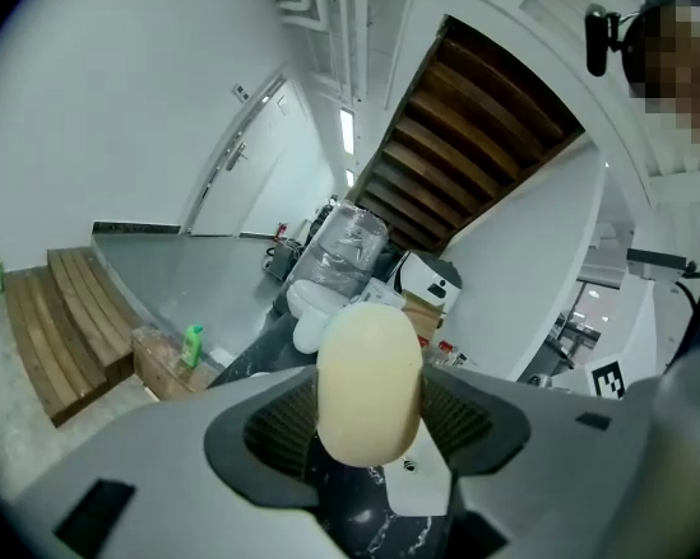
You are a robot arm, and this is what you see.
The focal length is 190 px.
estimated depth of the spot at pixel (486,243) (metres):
1.60
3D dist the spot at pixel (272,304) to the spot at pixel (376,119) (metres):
2.64
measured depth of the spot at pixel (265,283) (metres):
2.01
